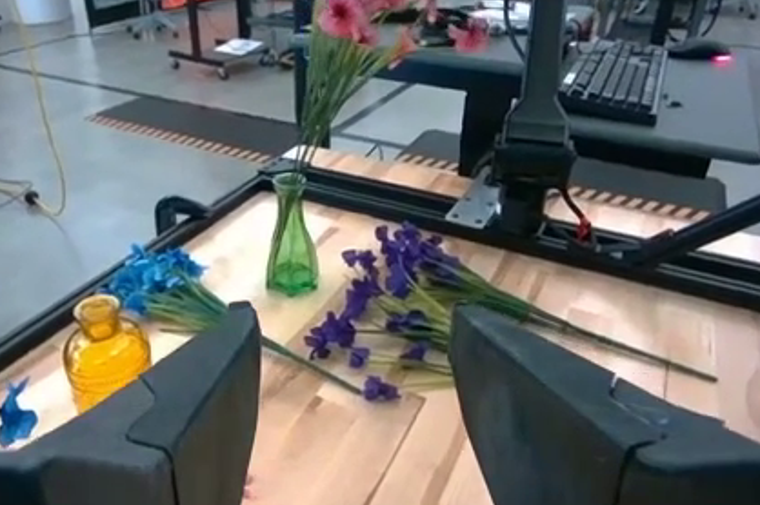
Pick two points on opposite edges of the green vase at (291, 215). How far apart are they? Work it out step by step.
True size: about 13.9 cm
Opposite edges: (291, 171), (291, 295)
Size in the image = 295 - 171 = 124 px
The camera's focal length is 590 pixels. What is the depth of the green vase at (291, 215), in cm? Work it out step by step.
Distance from the camera = focal length * true size / size in the image = 590 * 13.9 / 124 = 66.1 cm
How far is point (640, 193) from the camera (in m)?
0.853
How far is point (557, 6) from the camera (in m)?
0.622
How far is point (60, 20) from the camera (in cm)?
571.5
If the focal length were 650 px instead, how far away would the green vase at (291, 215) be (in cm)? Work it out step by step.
Distance from the camera = focal length * true size / size in the image = 650 * 13.9 / 124 = 72.9 cm
